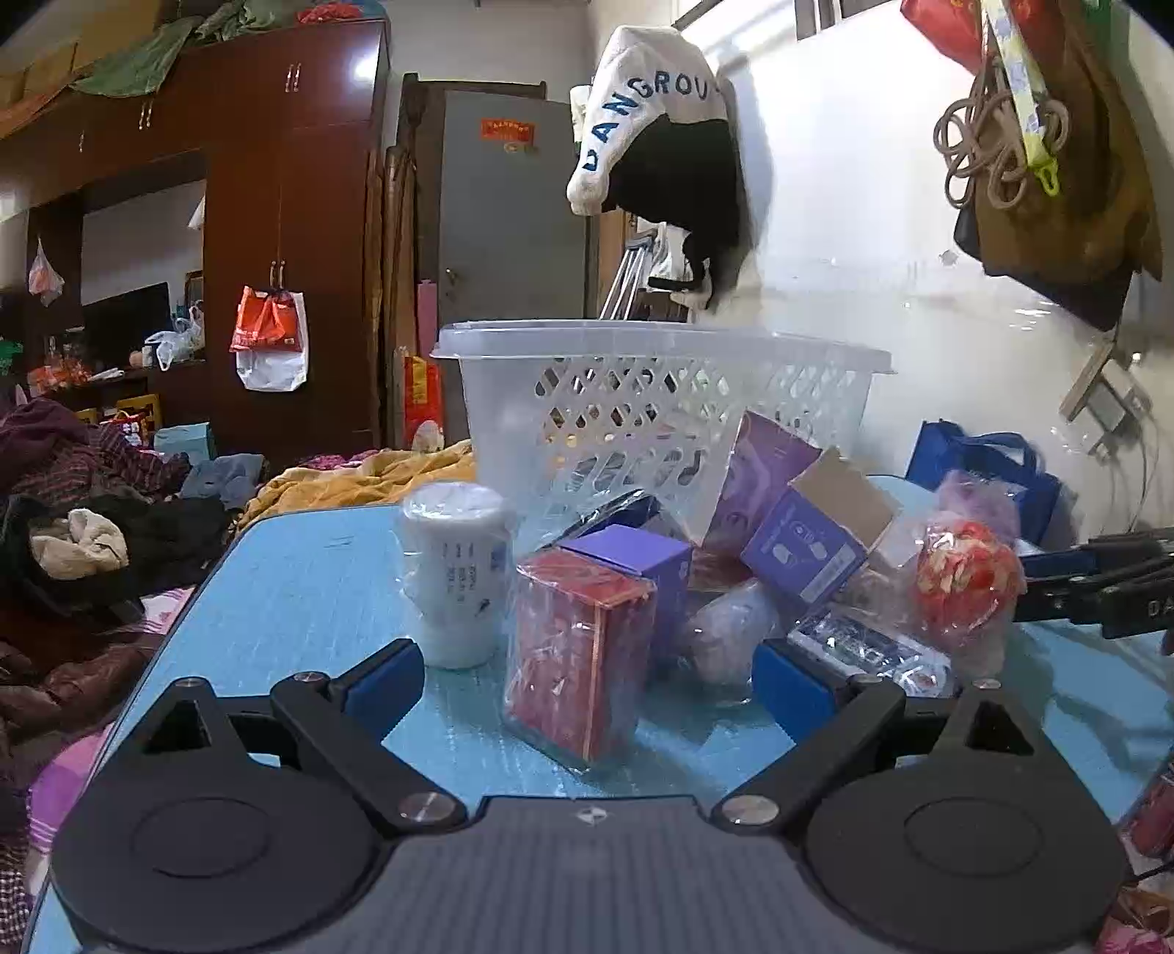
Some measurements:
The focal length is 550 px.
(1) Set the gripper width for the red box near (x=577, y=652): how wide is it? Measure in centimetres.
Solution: roughly 4.4 centimetres
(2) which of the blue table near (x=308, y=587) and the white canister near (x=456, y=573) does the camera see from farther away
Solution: Probably the blue table.
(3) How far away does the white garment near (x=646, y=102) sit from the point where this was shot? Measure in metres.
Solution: Roughly 1.033 metres from the viewpoint.
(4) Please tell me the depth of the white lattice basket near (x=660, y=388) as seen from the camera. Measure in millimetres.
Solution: About 273 millimetres from the camera.
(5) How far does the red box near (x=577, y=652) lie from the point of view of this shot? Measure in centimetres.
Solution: I'd estimate 15.3 centimetres.
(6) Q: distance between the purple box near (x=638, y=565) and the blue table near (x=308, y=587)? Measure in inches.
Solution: Roughly 8.1 inches.
